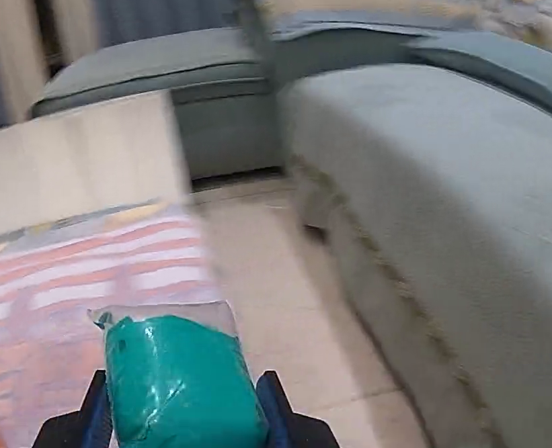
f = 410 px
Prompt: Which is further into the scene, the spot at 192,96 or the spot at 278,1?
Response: spot at 192,96

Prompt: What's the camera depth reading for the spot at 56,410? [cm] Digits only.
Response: 23

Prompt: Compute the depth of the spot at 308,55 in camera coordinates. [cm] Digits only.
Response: 98

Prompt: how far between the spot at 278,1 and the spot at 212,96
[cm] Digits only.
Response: 36

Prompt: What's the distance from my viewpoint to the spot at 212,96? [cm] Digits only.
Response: 116

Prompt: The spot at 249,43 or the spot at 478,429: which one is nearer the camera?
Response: spot at 478,429

